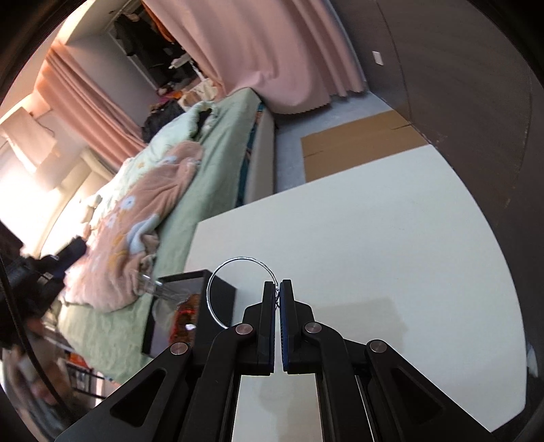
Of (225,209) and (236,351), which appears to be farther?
(225,209)

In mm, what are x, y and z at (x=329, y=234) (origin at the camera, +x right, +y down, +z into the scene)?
(65, 1, 245)

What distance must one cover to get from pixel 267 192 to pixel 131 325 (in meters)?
0.688

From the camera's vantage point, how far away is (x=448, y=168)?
0.195m

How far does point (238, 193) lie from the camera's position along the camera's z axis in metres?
0.644

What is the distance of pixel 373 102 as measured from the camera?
3.841 feet

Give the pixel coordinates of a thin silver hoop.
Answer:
(235, 289)

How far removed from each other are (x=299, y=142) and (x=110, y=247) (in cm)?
121.2

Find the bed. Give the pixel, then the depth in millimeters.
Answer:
[211,163], 588 millimeters

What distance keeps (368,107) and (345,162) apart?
63.3cm

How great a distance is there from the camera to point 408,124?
0.884 meters

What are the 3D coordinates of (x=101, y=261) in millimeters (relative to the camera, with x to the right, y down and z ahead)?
(-483, 76, 430)

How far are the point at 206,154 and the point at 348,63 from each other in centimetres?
127.1

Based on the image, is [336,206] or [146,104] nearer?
[336,206]

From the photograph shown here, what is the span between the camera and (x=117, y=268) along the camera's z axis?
0.370 metres

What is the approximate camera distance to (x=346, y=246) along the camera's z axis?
0.739 feet

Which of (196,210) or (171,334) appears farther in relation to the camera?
(196,210)

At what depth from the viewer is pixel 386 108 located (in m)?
1.064

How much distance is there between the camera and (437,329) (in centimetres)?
12.7
